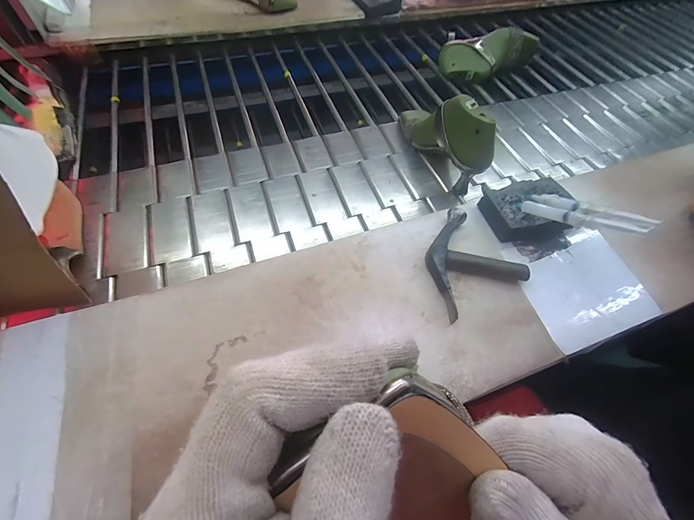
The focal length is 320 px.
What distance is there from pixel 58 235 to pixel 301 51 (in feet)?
2.344

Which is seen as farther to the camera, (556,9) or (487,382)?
(556,9)

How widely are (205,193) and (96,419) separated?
365mm

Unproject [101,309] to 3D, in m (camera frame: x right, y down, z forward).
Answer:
(-0.292, 0.059, 0.380)

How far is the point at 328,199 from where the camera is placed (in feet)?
1.874

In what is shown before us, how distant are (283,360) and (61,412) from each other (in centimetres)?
35.5

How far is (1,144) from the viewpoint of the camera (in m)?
0.333

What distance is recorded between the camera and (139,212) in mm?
527

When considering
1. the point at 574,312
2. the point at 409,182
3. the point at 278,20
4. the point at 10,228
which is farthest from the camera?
the point at 278,20

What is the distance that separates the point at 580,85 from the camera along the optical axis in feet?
2.780

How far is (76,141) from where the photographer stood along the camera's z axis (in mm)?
580

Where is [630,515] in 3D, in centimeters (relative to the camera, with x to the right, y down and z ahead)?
(11.6, 10.5, 13.2)

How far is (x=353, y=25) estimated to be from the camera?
90.9 centimetres

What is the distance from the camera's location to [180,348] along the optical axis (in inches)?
14.24

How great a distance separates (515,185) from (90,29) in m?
0.975

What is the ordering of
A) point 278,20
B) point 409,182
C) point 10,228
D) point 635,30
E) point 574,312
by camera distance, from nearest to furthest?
point 10,228 < point 574,312 < point 409,182 < point 278,20 < point 635,30

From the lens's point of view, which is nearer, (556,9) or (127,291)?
(127,291)

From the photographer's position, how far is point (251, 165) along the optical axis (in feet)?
1.987

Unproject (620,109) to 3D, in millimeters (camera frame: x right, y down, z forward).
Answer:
(669, -367, 782)

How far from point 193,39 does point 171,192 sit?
0.533 m

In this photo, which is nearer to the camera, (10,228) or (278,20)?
(10,228)

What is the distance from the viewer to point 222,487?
92mm

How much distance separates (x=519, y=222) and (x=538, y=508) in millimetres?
389
